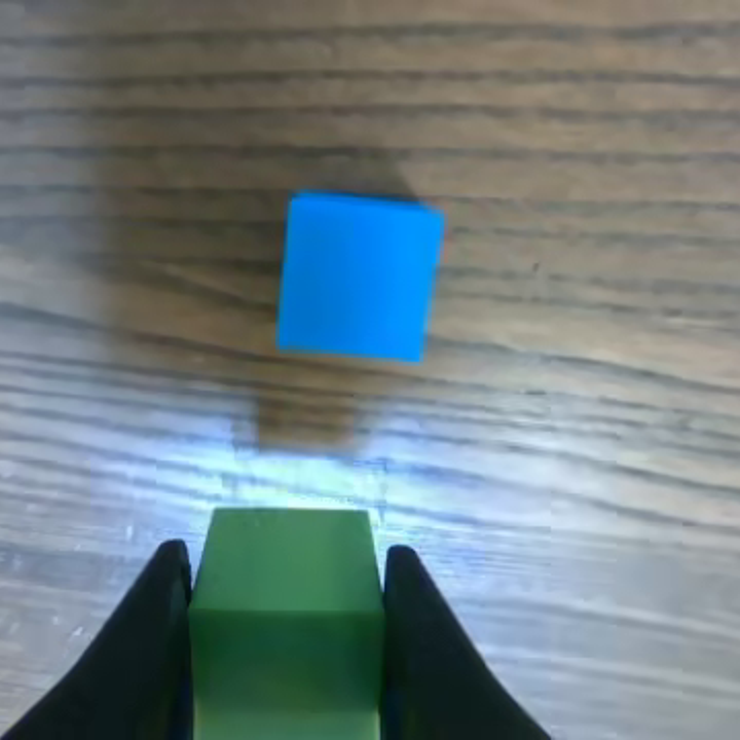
The estimated depth of the green cube near (288, 642) from the camera is 83 mm.
From the image, the width of the blue cube near (362, 276) is estimated at 27 mm.
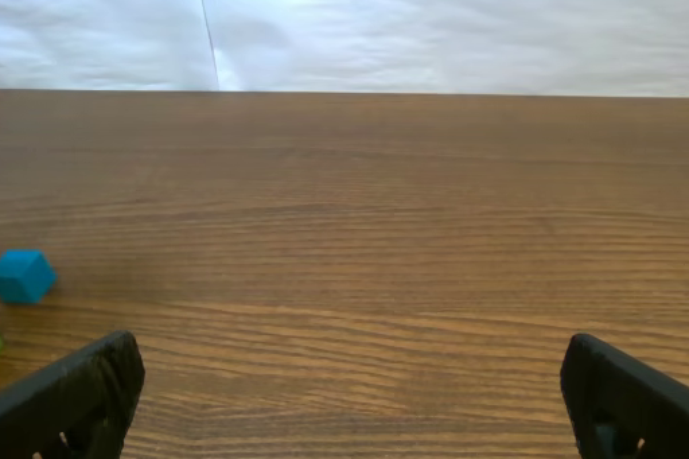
The estimated depth of the blue cube from the camera is 299 mm.
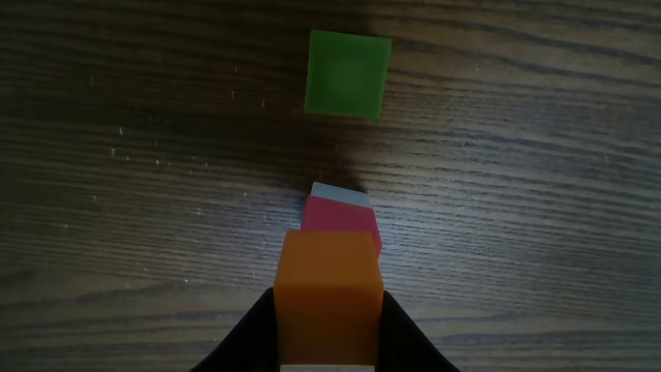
The estimated depth of the green cube near (348, 72) from the camera is 109 mm.
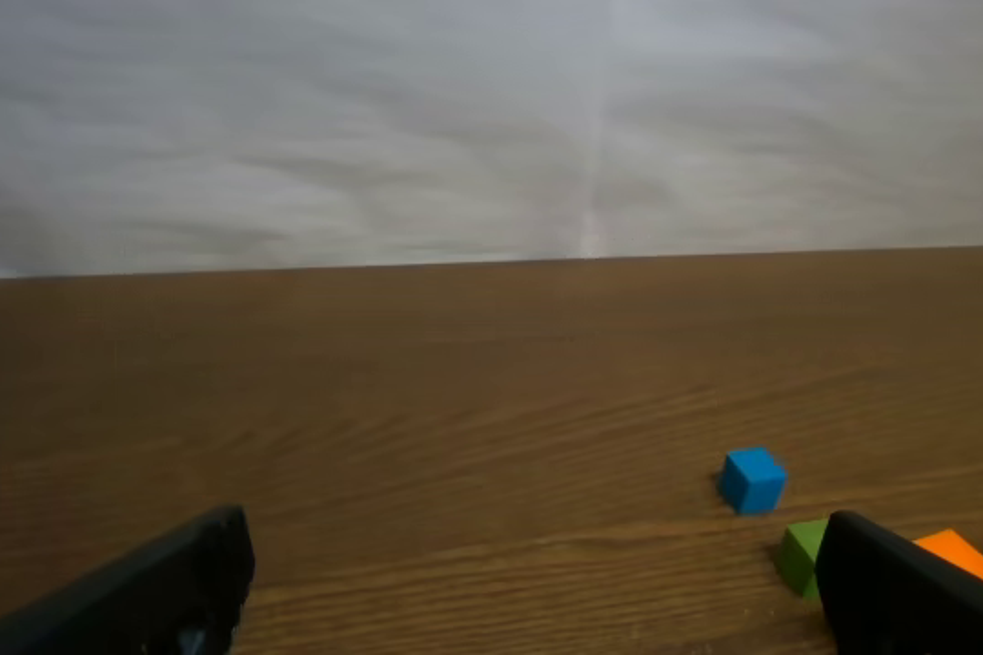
The estimated depth of the blue cube near (754, 477) from the camera is 340 mm.
